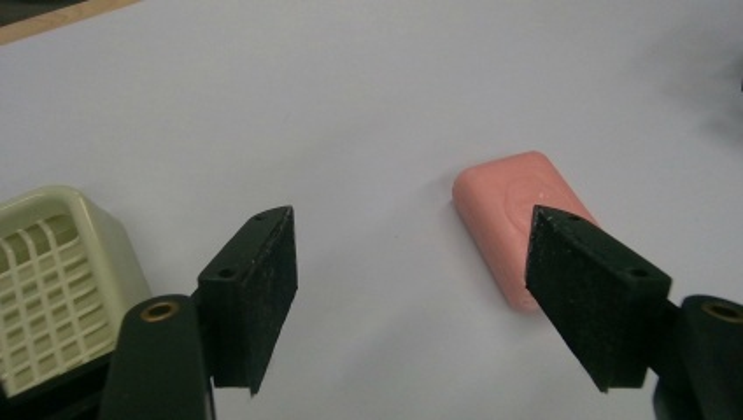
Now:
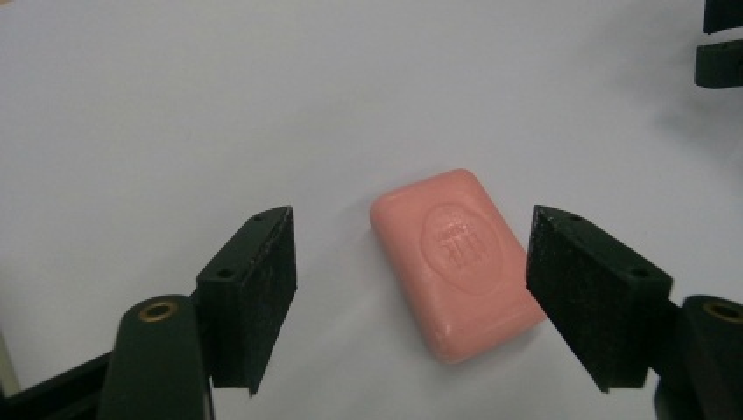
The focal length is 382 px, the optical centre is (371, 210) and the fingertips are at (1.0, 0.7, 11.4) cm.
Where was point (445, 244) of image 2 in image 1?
[526, 208]
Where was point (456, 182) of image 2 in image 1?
[532, 161]
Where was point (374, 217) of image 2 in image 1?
[458, 188]
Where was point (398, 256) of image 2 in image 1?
[483, 217]
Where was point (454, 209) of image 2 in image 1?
[532, 181]
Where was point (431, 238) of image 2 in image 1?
[514, 203]
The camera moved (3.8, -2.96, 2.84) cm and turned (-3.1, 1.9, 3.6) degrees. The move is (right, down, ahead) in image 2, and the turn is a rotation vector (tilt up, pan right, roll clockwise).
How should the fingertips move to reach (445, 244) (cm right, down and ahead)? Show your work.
Match in image 1: (526, 208)
Lens distortion: small
Without the rotation = (526, 208) rotated by (3.1, -1.9, -3.6) degrees = (511, 178)
Disparity in x = 511 - 445 = 66 px
Pixels from centre = 511 - 371 = 140 px
Depth = (focal length × move right - pixels from centre × move ahead) / disparity = (382 × 3.8 - 140 × 2.84) / 66 = (1451.6 - 397.6) / 66 = 1054 / 66 = 16.0 cm
Right of the camera = (x - centre x) × depth / focal length = (445 - 371) × 16.0 / 382 = 3.1 cm
Down from the camera = (y - centre y) × depth / focal length = (244 - 210) × 16.0 / 382 = 1.4 cm
From the fingertips = (right, down, depth) - fingertips = (3.1, 1.4, 16.0) - (1.0, 0.7, 11.4) = (2.1, 0.7, 4.6) cm
Would the fingertips close on that exact spot? no
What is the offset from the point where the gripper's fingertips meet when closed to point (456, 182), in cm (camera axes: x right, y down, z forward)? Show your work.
Match in image 1: (532, 161)
Lens distortion: small
Without the rotation = (532, 161) rotated by (3.1, -1.9, -3.6) degrees = (515, 131)
Disparity in x = 515 - 456 = 59 px
Pixels from centre = 515 - 371 = 144 px
Depth = (focal length × move right - pixels from centre × move ahead) / disparity = (382 × 3.8 - 144 × 2.84) / 59 = (1451.6 - 408.96) / 59 = 1042.64 / 59 = 17.7 cm
Right of the camera = (x - centre x) × depth / focal length = (456 - 371) × 17.7 / 382 = 3.9 cm
Down from the camera = (y - centre y) × depth / focal length = (182 - 210) × 17.7 / 382 = -1.3 cm
From the fingertips = (right, down, depth) - fingertips = (3.9, -1.3, 17.7) - (1.0, 0.7, 11.4) = (2.9, -2.0, 6.3) cm
Would the fingertips close on that exact spot? no
